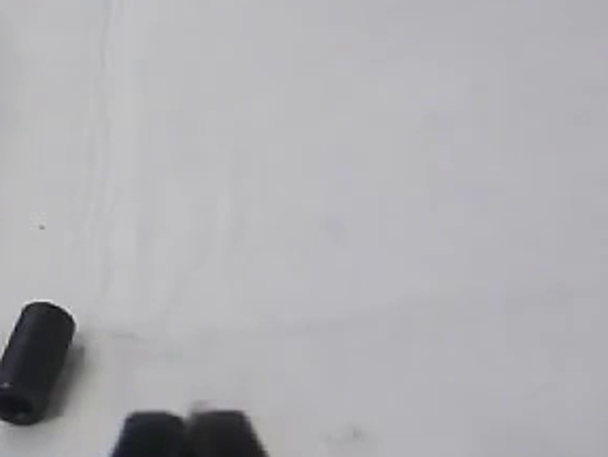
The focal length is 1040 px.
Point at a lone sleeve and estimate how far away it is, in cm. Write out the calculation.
Pixel: (28, 362)
Edge pixels: (8, 421), (59, 306)
Apparent span = sqrt((59 - 8)^2 + (421 - 306)^2) = 126 px
Physical span: about 3.8 cm
Depth = focal length * physical span / apparent span = 1040 * 3.8 / 126 = 31.4 cm
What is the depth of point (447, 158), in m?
0.360
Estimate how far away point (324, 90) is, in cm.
40.7
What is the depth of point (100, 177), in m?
0.393
